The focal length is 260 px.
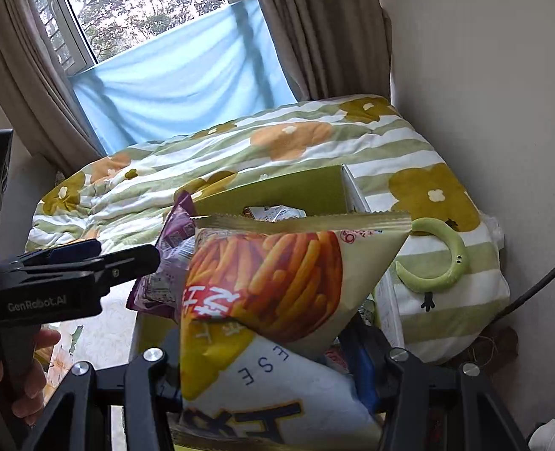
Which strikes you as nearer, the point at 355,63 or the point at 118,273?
the point at 118,273

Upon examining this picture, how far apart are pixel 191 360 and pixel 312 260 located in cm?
5.1

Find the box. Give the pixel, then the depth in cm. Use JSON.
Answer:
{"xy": [274, 193], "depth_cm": 34.4}

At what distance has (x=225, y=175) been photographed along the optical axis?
89.5cm

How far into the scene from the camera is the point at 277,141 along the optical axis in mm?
909

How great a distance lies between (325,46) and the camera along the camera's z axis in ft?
3.460

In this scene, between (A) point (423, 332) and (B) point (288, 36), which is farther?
(B) point (288, 36)

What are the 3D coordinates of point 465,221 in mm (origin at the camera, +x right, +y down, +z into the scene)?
(486, -17, 543)

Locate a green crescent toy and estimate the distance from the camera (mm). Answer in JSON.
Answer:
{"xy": [457, 271], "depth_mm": 459}

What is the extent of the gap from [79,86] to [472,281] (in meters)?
2.047

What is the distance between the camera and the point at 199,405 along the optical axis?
0.063m

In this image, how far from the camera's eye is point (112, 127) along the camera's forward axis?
4.480 ft

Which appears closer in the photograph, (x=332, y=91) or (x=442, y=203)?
(x=442, y=203)

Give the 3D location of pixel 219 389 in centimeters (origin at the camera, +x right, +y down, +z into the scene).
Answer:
(-1.7, 4.8, 6.4)

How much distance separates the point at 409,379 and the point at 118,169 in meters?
1.453

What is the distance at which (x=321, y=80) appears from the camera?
1.180 m

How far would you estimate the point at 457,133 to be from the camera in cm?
73.3

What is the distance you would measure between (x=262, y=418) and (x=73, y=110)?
175.4 centimetres

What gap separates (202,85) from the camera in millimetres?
1300

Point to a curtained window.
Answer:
(171, 68)
